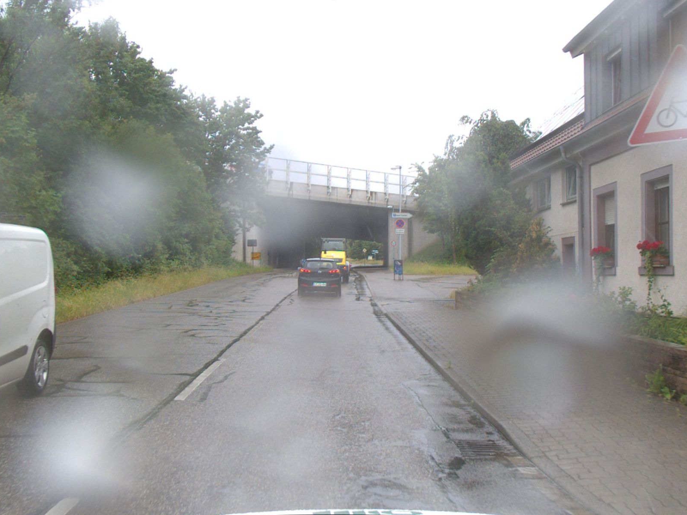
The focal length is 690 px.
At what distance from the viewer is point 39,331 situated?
7102 millimetres

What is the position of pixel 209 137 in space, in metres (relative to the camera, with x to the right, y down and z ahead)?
(-11.56, -9.90, 59.55)

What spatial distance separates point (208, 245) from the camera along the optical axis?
156ft

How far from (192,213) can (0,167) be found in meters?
25.4

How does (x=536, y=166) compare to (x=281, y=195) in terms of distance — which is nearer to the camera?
(x=536, y=166)

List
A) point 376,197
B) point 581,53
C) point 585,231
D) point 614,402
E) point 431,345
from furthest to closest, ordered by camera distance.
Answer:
point 376,197
point 585,231
point 431,345
point 614,402
point 581,53

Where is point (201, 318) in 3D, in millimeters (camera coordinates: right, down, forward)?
(-3360, 1373, 16293)

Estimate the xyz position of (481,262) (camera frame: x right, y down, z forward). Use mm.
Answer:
(3880, 123, 19540)

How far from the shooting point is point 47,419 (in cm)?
619

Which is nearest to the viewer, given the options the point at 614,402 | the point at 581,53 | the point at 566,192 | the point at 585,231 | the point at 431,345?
the point at 581,53

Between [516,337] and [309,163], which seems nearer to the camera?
[516,337]

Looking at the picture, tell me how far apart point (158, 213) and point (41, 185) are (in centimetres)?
1121

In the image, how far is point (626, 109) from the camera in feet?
18.6

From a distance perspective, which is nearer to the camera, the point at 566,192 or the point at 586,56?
the point at 586,56

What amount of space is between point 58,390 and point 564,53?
596 centimetres

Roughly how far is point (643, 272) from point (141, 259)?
25.2 m

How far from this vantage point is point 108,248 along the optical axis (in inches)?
1020

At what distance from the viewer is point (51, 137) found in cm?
2338

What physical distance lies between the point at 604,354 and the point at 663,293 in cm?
404

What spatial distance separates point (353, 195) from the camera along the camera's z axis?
7690cm

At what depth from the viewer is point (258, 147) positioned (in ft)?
202

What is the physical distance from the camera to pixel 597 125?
18.9 feet

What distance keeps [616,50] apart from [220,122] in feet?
185
